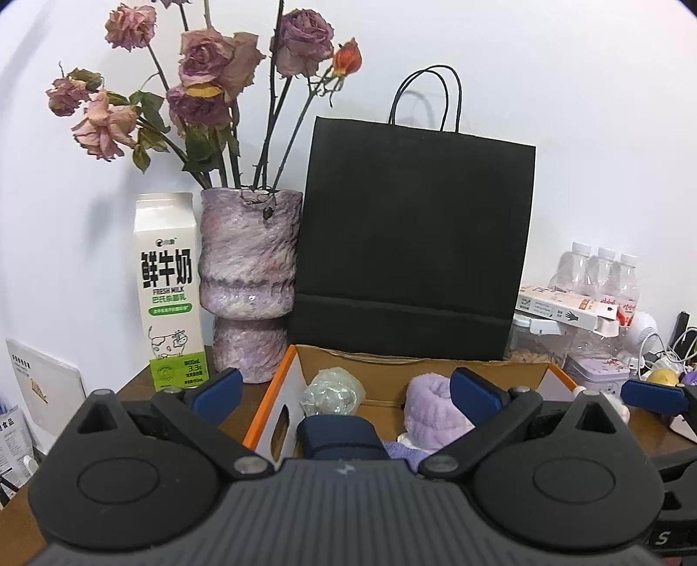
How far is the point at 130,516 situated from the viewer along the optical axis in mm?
36

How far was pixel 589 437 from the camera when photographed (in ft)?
0.184

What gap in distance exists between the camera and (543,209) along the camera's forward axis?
417mm

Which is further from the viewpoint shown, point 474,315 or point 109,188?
point 109,188

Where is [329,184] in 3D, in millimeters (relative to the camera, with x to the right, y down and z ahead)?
(-18, -111, 330)

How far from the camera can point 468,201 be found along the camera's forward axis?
1.043 feet

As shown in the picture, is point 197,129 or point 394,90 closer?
point 197,129

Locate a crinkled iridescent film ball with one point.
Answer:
(333,391)

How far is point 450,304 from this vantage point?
34.6cm

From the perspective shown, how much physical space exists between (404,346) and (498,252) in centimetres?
14.8

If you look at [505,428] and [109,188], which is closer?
[505,428]

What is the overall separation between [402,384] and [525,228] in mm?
224

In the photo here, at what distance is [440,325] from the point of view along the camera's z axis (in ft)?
1.150

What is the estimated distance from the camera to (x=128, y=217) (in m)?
0.456

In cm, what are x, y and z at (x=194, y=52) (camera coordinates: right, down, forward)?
(-12.8, -19.9, 19.5)

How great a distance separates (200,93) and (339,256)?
0.709 feet

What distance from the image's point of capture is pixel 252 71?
9.66 inches

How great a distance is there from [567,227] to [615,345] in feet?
0.732
